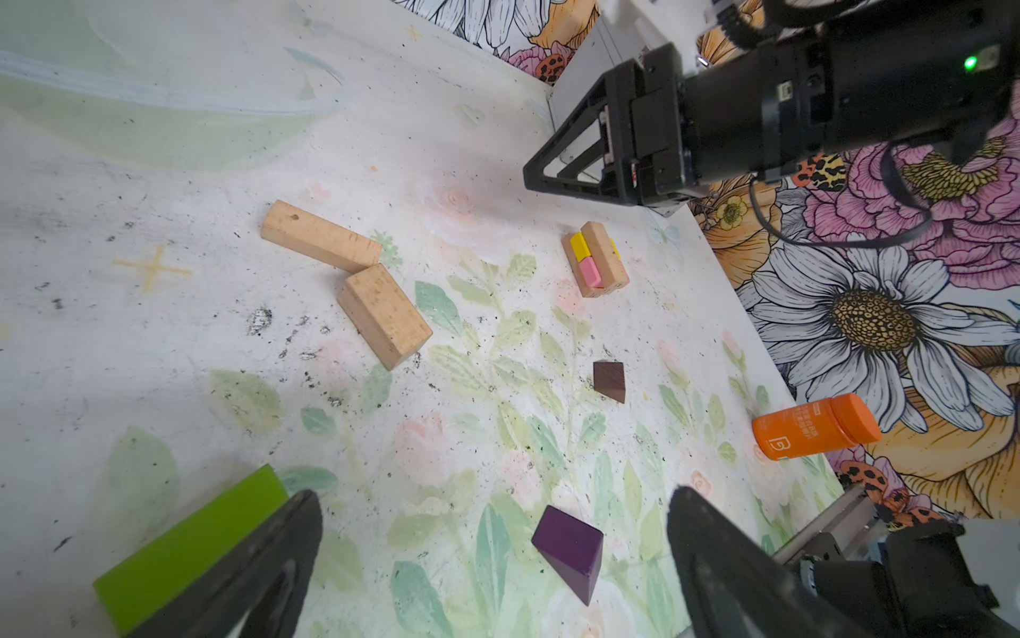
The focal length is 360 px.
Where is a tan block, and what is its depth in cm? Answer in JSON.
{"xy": [384, 315], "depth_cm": 23.4}
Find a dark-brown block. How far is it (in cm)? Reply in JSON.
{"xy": [611, 384], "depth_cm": 34.7}
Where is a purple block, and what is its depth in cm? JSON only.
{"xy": [568, 541], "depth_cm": 24.3}
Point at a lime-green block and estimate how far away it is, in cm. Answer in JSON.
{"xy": [157, 572], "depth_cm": 13.5}
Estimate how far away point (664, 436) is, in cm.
37.2
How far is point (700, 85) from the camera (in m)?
0.19
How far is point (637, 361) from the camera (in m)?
0.41
